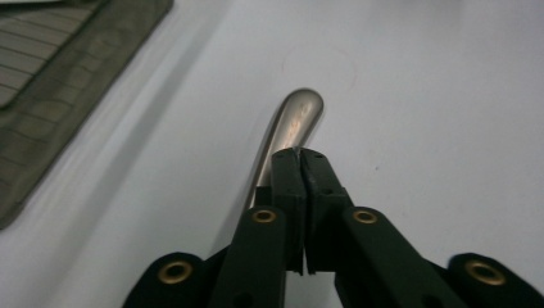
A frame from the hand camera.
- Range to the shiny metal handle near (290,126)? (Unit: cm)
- 12.2 cm
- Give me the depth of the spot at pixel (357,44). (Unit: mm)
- 158 mm
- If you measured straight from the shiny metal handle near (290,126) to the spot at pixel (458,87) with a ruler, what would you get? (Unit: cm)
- 9.6 cm
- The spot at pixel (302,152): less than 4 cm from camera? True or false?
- False
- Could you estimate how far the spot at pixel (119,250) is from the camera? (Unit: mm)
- 105 mm
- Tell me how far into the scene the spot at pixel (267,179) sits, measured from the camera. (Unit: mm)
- 108 mm
